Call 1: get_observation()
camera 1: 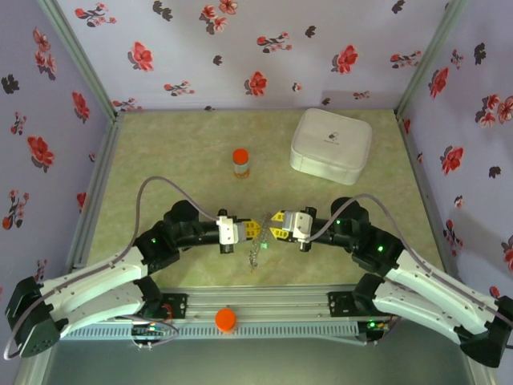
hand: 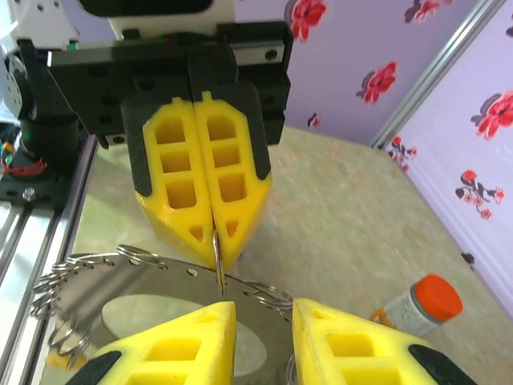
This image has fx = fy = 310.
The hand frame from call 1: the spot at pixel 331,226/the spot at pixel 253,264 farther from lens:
spot at pixel 331,226
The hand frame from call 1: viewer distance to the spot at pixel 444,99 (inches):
30
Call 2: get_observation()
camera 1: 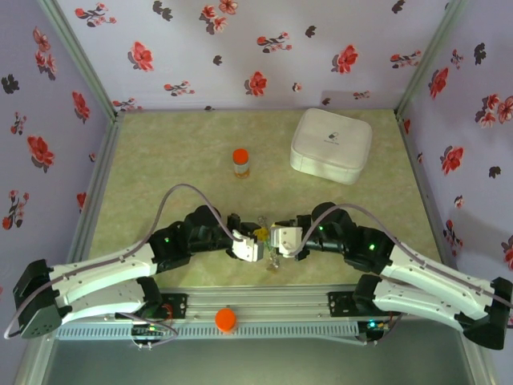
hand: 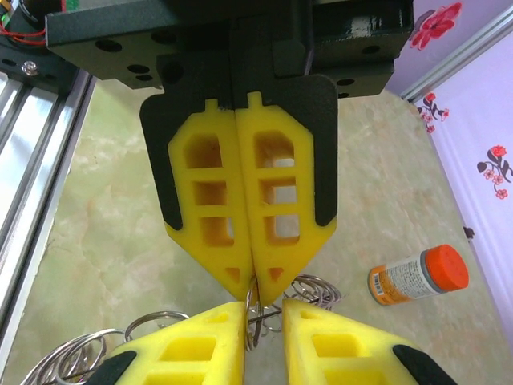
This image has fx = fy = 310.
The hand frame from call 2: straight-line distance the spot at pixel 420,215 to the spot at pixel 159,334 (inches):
24
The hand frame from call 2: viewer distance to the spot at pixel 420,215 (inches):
23
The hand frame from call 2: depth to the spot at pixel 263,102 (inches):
3
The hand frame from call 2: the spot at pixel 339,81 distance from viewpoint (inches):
5
